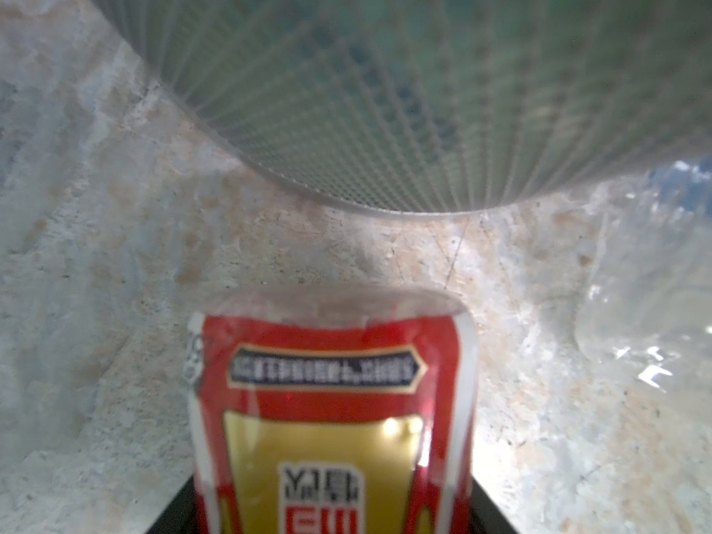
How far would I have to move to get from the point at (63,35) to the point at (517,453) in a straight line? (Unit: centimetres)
21.2 centimetres
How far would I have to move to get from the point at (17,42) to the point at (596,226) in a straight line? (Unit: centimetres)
21.6 centimetres
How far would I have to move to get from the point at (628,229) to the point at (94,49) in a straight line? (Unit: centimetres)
20.6 centimetres
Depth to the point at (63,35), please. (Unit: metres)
0.097 metres
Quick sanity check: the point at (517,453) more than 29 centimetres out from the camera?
nope
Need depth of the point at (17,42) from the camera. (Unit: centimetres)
9.4 centimetres
